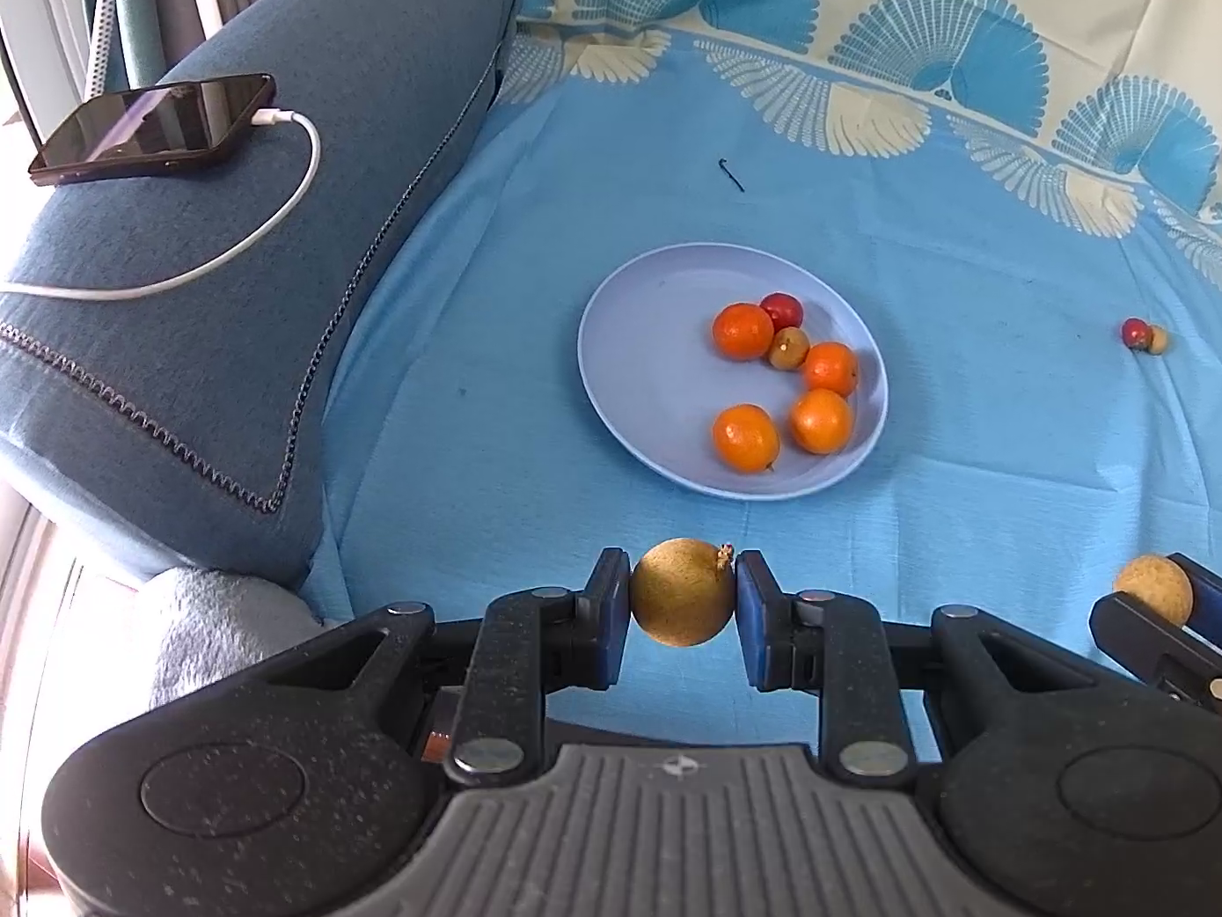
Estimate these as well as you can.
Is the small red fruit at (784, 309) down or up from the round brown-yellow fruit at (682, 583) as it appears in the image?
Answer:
up
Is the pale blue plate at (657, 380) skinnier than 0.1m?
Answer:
nope
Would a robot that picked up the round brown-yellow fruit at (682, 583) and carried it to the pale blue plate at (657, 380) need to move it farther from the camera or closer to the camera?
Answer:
farther
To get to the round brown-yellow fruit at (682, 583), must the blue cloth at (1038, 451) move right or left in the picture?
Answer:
left
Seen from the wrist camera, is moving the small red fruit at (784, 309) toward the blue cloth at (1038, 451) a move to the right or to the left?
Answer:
right
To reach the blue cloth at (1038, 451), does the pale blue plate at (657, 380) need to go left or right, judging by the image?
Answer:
right
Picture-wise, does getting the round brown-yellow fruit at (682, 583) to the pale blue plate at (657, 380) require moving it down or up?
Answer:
up
